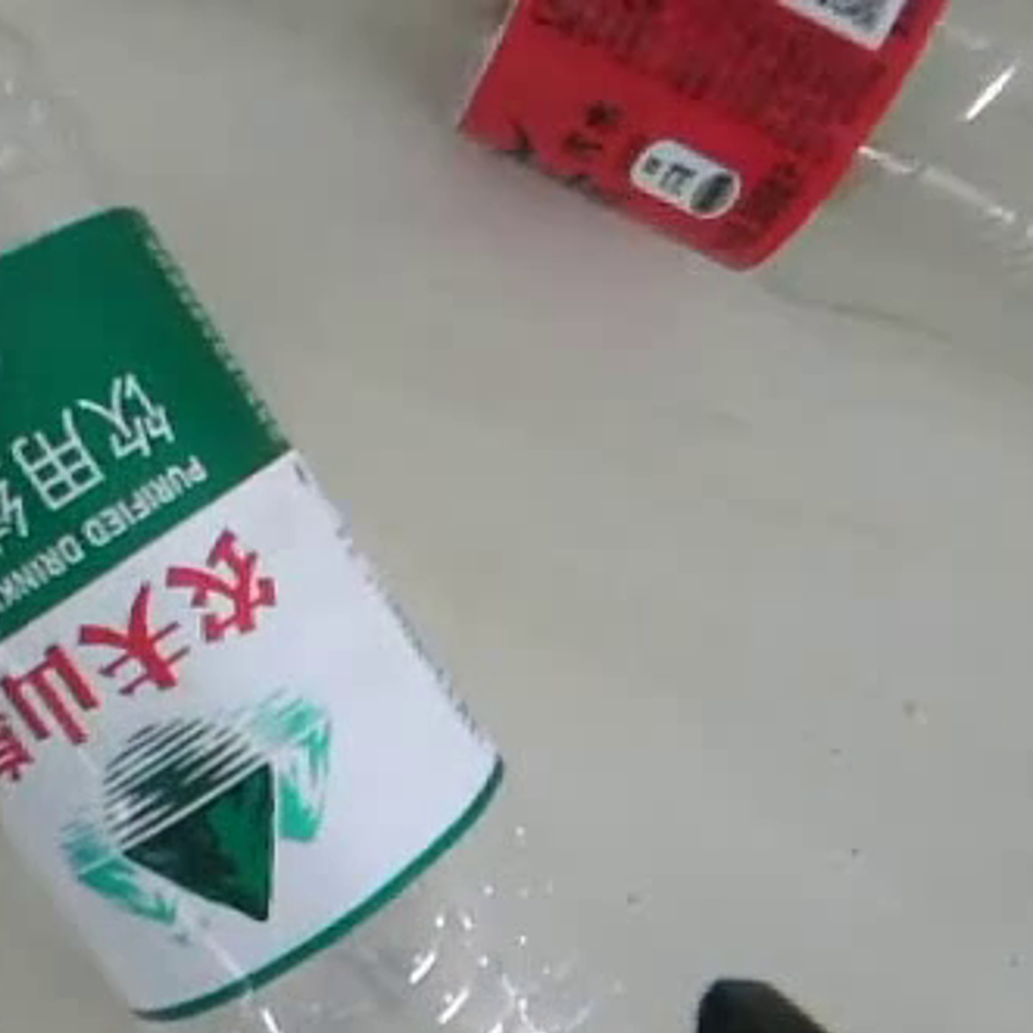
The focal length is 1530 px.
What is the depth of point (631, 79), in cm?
18.3
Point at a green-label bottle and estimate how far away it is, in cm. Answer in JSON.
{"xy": [138, 691], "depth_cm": 18.1}
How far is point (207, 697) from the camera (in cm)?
18.2
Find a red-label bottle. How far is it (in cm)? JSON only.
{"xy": [697, 107], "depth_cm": 18.2}
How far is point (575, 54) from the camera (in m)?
0.18
